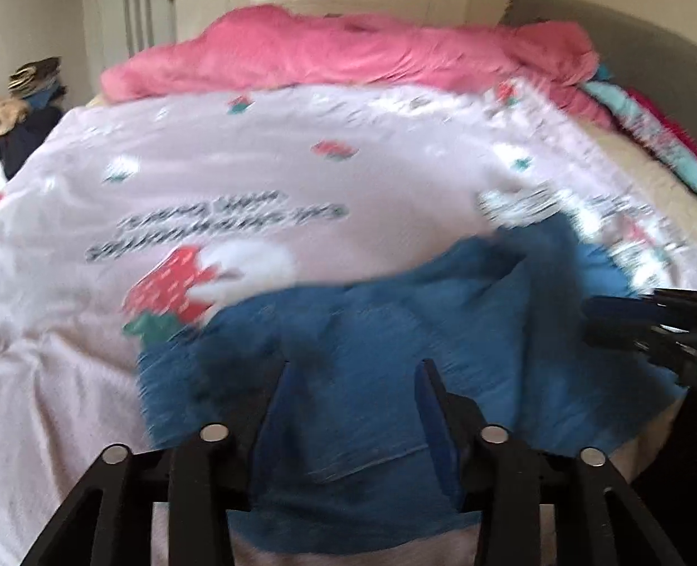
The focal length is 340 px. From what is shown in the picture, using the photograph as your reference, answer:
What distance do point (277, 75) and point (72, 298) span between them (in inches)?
26.52

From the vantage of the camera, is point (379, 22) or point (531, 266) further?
point (379, 22)

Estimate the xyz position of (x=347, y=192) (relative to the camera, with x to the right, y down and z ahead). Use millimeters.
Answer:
(-1, -99, 367)

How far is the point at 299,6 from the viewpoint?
1.94m

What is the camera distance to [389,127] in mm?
525

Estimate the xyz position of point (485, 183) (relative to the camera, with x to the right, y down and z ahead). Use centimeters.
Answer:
(18.4, -13.5, 42.2)

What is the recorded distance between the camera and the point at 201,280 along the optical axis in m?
0.27

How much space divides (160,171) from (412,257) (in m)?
0.32

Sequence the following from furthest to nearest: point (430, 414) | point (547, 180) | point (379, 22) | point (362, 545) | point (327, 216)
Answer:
point (379, 22)
point (547, 180)
point (327, 216)
point (362, 545)
point (430, 414)

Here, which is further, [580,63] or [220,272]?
[580,63]

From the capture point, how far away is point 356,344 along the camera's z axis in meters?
0.21

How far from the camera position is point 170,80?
0.63m

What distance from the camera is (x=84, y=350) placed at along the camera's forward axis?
195mm

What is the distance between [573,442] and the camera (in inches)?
7.04

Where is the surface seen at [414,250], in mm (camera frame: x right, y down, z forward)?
(61, -30, 311)

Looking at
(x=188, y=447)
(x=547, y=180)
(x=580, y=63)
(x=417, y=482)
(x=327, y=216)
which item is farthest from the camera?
(x=580, y=63)

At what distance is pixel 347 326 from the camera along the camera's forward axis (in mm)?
221

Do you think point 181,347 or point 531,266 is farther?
point 531,266

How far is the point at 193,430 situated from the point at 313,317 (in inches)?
4.24

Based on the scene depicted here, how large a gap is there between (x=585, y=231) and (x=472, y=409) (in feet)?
1.34

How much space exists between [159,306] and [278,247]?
116 mm

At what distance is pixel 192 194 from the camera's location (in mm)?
339

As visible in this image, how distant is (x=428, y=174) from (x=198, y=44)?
24.80 inches
